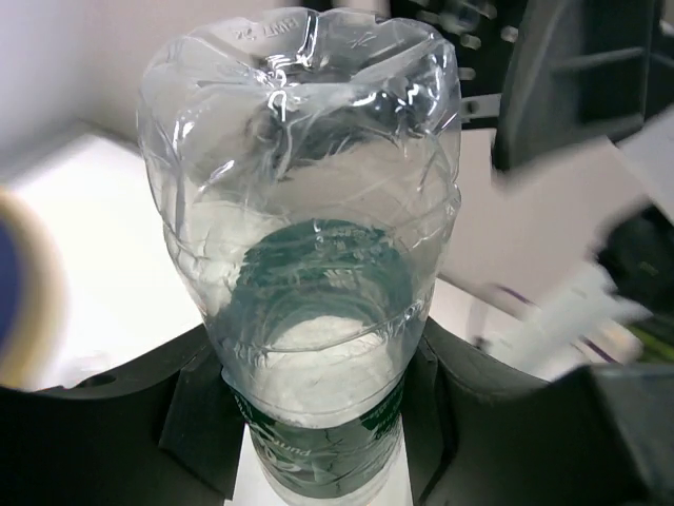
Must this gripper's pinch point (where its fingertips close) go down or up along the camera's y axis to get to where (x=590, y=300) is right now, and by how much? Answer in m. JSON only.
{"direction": "down", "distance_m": 0.035}

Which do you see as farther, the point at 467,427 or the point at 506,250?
the point at 506,250

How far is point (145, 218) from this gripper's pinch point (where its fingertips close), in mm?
620

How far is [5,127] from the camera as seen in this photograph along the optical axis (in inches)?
24.31

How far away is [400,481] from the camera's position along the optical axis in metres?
0.566

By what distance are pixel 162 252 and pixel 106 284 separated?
99mm

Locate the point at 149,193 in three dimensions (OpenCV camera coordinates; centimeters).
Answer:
(-33.4, -10.4, 71.4)

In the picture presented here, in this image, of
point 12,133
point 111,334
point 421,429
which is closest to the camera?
point 421,429

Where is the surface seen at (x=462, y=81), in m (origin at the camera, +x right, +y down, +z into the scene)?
(0.057, -0.081, 0.193)

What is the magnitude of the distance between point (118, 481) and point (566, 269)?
3.000 ft

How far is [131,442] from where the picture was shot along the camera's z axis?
61mm

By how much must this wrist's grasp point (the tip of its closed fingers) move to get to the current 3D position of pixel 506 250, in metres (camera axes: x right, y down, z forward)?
(0.340, -0.025, 0.683)

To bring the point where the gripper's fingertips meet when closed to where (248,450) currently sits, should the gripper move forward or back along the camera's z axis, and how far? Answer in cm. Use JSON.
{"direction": "forward", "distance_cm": 36.2}

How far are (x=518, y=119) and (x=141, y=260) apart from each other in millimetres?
623

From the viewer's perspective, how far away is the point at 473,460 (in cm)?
6.4

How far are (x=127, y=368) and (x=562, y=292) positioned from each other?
522 mm

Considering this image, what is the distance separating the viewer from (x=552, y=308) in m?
0.504

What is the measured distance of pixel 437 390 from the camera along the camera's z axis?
85mm

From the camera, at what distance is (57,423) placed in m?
0.047

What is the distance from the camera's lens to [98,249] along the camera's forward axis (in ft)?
1.979

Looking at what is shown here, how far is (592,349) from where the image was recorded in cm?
95.8

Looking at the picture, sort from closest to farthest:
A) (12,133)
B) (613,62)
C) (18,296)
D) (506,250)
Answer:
(613,62) → (18,296) → (12,133) → (506,250)

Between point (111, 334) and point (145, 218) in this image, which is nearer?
point (111, 334)

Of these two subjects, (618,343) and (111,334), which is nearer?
(111,334)

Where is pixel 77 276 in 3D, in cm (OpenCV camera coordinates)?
(-36.2, 3.2, 56.1)

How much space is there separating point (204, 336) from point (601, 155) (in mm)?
751

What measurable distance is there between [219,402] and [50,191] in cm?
68.4
